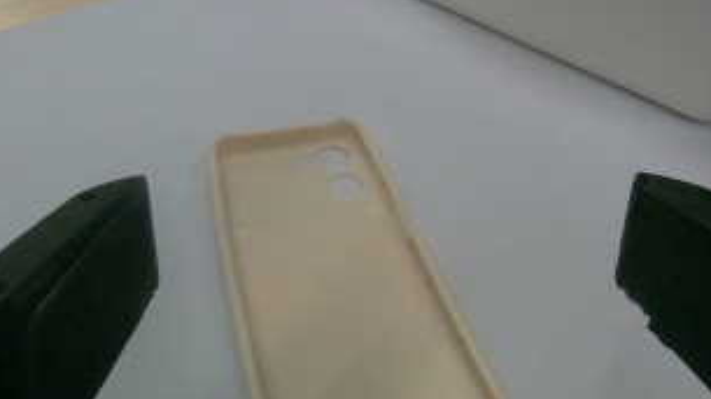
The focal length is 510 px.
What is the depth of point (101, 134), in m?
0.262
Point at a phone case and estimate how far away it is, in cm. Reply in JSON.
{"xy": [364, 365], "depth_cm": 18.6}
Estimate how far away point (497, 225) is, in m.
0.240
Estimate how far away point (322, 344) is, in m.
0.190
